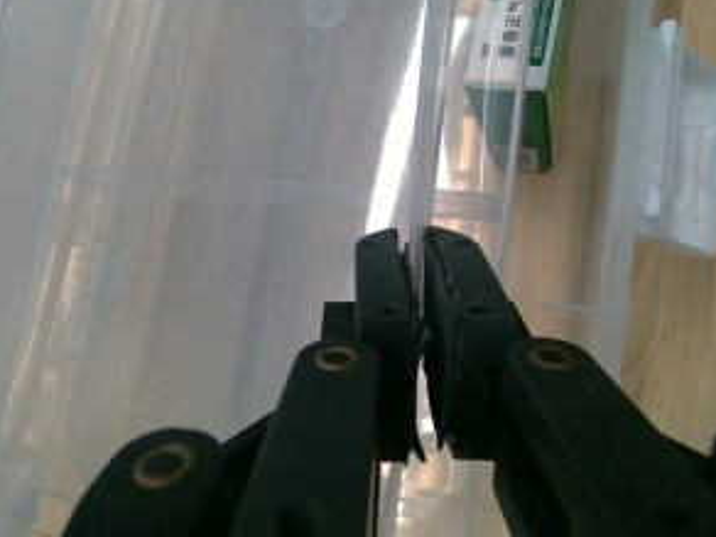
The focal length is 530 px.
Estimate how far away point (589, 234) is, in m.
0.251
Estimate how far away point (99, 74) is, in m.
0.247
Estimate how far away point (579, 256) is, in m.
0.251
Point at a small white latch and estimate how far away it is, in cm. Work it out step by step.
Position in the image: (692, 224)
Edge pixels: (679, 250), (691, 49)
Apparent size = √((691 - 679)² + (250 - 49)²) = 201 px
Real size ≈ 7.0 cm
Depth = focal length × real size / apparent size = 530 × 7.0 / 201 = 18.5 cm
